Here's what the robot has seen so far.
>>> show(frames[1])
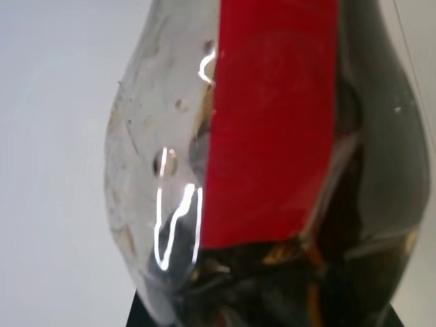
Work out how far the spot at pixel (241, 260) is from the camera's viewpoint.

6.7 centimetres

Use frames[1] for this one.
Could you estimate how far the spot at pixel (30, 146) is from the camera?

33.4 centimetres

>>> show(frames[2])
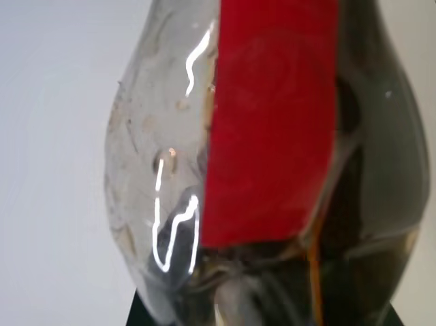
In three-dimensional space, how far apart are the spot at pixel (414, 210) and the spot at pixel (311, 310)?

15.9 centimetres

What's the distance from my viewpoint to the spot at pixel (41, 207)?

31.6 centimetres

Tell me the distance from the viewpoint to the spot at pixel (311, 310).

6.6 centimetres

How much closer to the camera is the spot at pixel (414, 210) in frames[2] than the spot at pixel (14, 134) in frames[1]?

15.6 centimetres

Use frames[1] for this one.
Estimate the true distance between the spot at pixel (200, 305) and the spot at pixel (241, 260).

1.4 centimetres

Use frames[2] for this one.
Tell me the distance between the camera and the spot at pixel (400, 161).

17.7 centimetres

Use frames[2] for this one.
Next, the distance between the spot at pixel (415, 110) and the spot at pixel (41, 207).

38.0 centimetres

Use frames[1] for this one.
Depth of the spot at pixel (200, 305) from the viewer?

6.4 centimetres

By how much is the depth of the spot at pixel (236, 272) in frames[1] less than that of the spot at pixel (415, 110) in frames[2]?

11.5 centimetres

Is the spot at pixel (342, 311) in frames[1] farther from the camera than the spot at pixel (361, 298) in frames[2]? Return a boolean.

false

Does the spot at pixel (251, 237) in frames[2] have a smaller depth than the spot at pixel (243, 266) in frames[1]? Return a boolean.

false

